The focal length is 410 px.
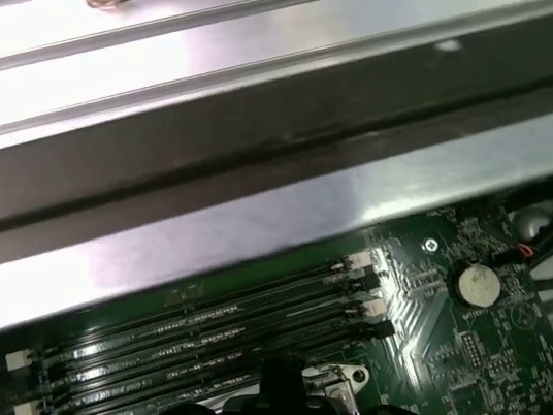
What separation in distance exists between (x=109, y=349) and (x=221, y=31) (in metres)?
0.180

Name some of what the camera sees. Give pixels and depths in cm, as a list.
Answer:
- coin battery (476, 285): 19.4 cm

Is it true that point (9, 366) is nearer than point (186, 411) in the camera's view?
No

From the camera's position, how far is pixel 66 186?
0.136 ft

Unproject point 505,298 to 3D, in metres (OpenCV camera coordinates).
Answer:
(0.110, 0.044, 0.201)

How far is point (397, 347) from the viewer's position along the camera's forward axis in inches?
7.51

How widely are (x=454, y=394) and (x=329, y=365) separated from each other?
2.36 inches

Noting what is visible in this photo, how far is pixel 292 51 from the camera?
237 millimetres

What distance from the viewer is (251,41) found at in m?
0.236

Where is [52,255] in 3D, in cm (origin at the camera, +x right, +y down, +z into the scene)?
(-2.3, 0.5, 4.1)

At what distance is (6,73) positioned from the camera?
0.714 ft

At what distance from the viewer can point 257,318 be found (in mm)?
186

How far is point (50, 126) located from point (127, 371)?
13.5cm

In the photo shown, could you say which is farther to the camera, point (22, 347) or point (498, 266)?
point (498, 266)

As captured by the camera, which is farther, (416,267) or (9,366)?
(416,267)

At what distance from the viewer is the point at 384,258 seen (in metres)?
0.199

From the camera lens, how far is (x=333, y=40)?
0.788 ft

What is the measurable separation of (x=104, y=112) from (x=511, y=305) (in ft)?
0.755
